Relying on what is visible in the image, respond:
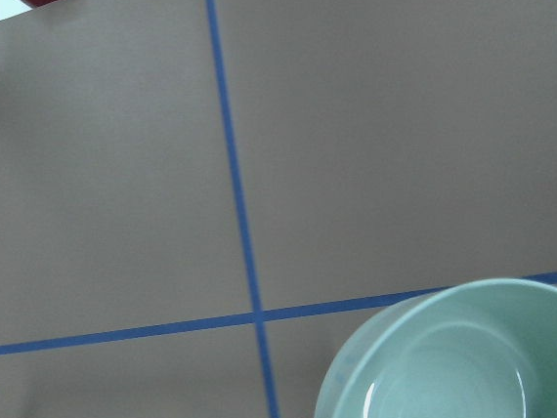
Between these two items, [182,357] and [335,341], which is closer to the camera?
[335,341]

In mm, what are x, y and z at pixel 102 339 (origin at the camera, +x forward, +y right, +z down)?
(481, -185, 137)

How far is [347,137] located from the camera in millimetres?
436

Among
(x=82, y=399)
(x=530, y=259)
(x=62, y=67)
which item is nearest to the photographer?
(x=530, y=259)

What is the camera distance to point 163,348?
461 mm

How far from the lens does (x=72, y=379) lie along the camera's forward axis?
19.09 inches

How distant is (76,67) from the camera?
1.750 ft

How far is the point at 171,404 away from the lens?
45.1 centimetres

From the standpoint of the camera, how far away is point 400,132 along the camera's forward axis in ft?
1.39

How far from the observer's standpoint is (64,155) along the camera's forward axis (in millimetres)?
523

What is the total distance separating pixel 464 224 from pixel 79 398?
1.393 ft

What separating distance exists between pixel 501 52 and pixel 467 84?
0.135 feet

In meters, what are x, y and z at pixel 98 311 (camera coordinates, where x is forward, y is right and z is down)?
(0.487, -0.191, 0.109)

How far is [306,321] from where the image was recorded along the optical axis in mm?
426

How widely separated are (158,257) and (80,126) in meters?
0.18

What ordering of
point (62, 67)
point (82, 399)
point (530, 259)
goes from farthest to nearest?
point (62, 67), point (82, 399), point (530, 259)

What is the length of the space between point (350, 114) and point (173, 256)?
229 mm

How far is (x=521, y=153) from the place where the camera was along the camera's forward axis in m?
0.39

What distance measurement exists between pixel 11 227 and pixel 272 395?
1.168 feet

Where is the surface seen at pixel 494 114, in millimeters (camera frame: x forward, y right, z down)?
(402, 193, -84)

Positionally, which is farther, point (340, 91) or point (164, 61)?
point (164, 61)

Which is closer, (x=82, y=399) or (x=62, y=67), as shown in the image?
(x=82, y=399)

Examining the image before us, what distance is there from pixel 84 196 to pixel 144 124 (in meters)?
0.10
